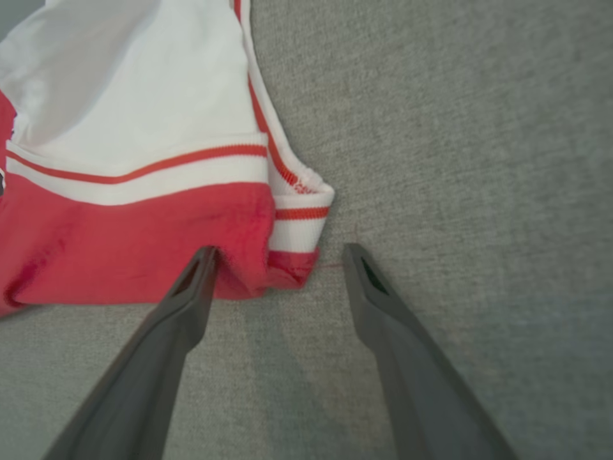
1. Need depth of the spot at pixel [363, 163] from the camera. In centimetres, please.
10.0
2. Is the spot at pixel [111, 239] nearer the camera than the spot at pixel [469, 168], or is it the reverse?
spot at pixel [469, 168]
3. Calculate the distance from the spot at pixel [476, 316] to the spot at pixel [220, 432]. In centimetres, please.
9.1
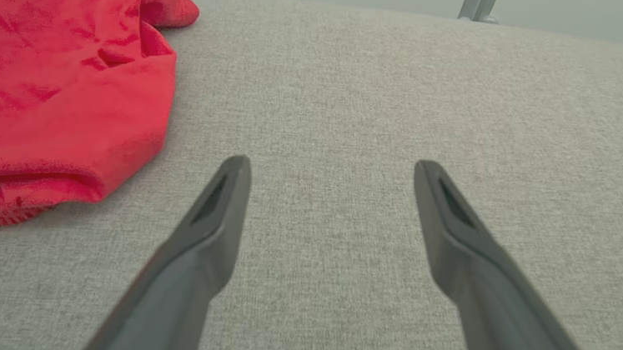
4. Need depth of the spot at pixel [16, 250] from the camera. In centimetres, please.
18.4
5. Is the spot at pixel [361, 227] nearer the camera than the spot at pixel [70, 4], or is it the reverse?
spot at pixel [361, 227]
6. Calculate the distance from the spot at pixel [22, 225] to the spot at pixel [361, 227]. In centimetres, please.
16.4
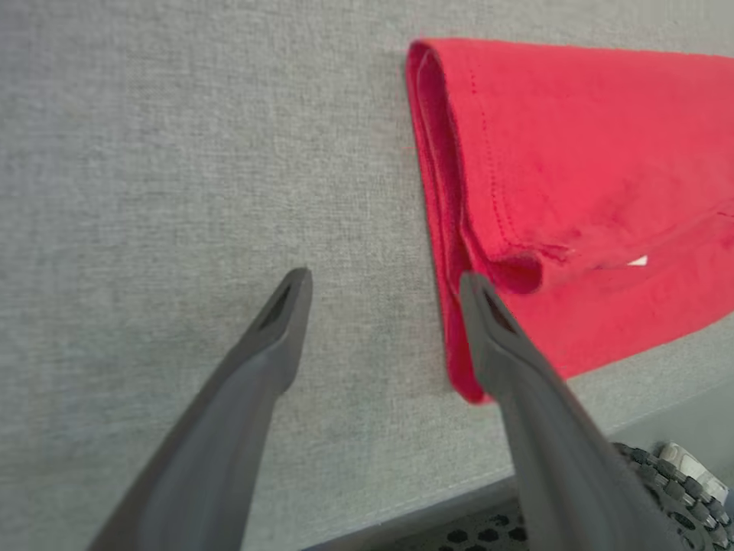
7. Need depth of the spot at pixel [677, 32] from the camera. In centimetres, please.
21.0
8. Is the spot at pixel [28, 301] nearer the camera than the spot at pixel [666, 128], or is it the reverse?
spot at pixel [28, 301]
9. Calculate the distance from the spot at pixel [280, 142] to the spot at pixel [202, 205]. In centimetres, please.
3.2
